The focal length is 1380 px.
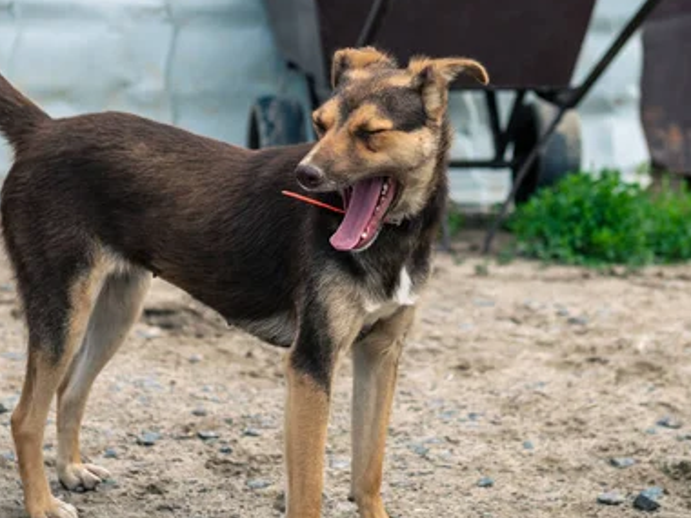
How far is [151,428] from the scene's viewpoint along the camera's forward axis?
5.01 meters

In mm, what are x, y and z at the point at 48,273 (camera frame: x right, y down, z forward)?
(-876, 43, 4039)

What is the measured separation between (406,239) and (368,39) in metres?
3.44

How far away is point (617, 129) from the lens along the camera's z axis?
9627 mm

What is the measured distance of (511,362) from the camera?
5939 mm

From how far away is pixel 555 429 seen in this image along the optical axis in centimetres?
515

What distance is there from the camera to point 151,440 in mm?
4885

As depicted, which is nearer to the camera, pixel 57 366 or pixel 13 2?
pixel 57 366

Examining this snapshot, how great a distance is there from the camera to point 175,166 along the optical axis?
4081 millimetres

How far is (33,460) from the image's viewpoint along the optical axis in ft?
13.5

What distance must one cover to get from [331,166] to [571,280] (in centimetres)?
418

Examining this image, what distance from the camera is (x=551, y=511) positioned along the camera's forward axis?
4382 millimetres

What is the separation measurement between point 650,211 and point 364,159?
501 centimetres

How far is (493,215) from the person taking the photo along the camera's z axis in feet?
29.2

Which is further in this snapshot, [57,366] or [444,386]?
[444,386]

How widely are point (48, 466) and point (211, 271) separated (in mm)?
1126

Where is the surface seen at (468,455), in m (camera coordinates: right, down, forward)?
(0.43, 0.69, 4.86)

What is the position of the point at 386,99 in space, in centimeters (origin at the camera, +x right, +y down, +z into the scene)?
(11, -41, 359)

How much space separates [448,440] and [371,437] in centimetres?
102

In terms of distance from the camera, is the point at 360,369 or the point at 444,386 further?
the point at 444,386

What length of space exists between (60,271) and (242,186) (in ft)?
1.94

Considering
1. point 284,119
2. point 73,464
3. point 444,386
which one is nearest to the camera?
point 73,464

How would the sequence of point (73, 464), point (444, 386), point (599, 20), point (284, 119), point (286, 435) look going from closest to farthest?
point (286, 435) → point (73, 464) → point (444, 386) → point (284, 119) → point (599, 20)
